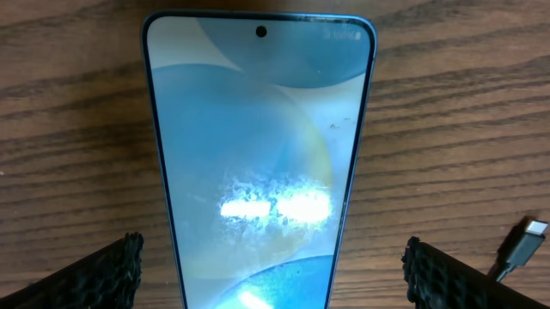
Query: Find the distance between the spot at (72, 260) and the camera.
Result: 133 mm
Query: Could you figure out which of the spot at (102, 165) and the spot at (406, 232) is farther away?
Result: the spot at (406, 232)
Query: How far away does the spot at (239, 166) sit from the point where this was shot?
Result: 104 mm
Query: Depth of the spot at (411, 105) from the viewer?
Result: 109 mm
Query: Quick check: how far is the spot at (181, 124) from the spot at (239, 166)?
Result: 25 mm
Query: Checking: how far is the spot at (181, 124) from my camera right now?
Result: 96 mm
Query: Work out how far the spot at (200, 86) is from the camera's viewpoint.
Result: 90 mm
